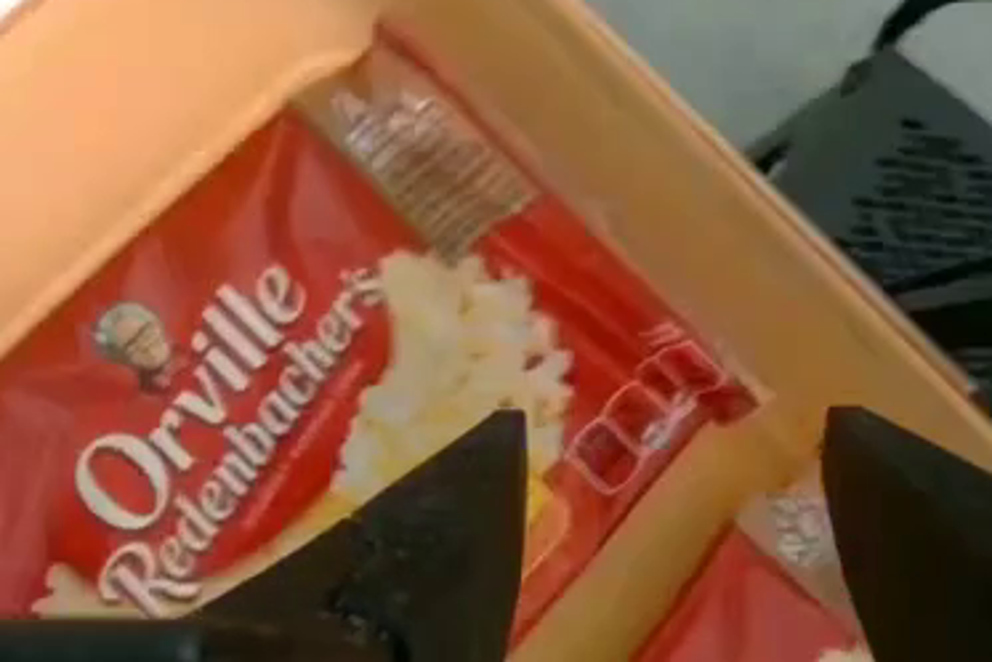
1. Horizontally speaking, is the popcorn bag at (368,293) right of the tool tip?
No.
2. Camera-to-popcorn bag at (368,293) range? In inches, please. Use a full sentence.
The depth of the popcorn bag at (368,293) is 6.3 inches.
